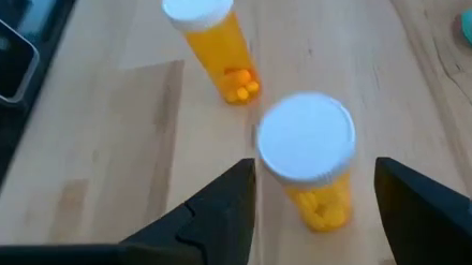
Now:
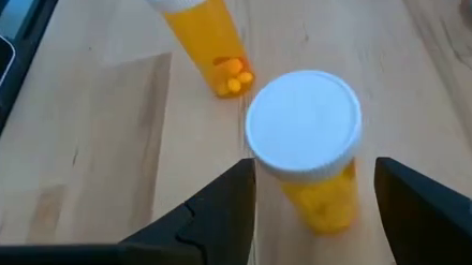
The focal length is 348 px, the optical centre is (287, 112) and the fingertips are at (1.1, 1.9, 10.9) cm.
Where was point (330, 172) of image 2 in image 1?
[327, 180]
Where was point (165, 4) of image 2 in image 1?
[185, 25]
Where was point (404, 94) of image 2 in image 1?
[397, 107]
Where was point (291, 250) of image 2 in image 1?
[291, 245]
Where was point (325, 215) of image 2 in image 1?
[323, 215]
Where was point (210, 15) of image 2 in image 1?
[224, 34]
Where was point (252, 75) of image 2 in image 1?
[259, 84]
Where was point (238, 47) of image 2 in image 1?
[247, 60]
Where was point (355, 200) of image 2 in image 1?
[349, 203]
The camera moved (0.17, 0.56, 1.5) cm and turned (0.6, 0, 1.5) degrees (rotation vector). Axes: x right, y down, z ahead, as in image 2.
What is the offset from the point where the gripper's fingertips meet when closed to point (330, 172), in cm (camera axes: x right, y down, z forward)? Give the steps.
Match in image 1: (327, 180)
Lens distortion: small
With the camera's turn undone = (327, 180) rotated by (-0.6, 0, -1.5) degrees = (329, 183)
Shift in y = 183 - 172 = 11 px
Pixels from centre = 183 - 112 = 71 px
Depth = (focal length * move down - pixels from centre * move ahead) / shift = (348 * 0.56 - 71 * 1.5) / 11 = (194.88 - 106.5) / 11 = 88.38 / 11 = 8.0 cm
Right of the camera = (x - centre x) * depth / focal length = (330 - 287) * 8.0 / 348 = 1.0 cm
Down from the camera = (y - centre y) * depth / focal length = (172 - 112) * 8.0 / 348 = 1.4 cm
From the fingertips = (right, down, depth) - fingertips = (1.0, 1.4, 8.0) - (1.1, 1.9, 10.9) = (-0.1, -0.5, -2.9) cm
Between the fingers? maybe
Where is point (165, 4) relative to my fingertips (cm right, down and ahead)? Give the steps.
Match in image 1: (185, 25)
Lens distortion: small
With the camera's turn undone = (185, 25) rotated by (-0.6, 0, -1.5) degrees = (183, 32)
Shift in y = 32 - 4 = 28 px
Pixels from centre = 32 - 112 = -80 px
Depth = (focal length * move down - pixels from centre * move ahead) / shift = (348 * 0.56 - (-80) * 1.5) / 28 = (194.88 - (-120)) / 28 = 314.88 / 28 = 11.2 cm
Right of the camera = (x - centre x) * depth / focal length = (165 - 287) * 11.2 / 348 = -3.9 cm
Down from the camera = (y - centre y) * depth / focal length = (4 - 112) * 11.2 / 348 = -3.5 cm
From the fingertips = (right, down, depth) - fingertips = (-3.9, -3.5, 11.2) - (1.1, 1.9, 10.9) = (-5.0, -5.4, 0.3) cm
Between the fingers? no
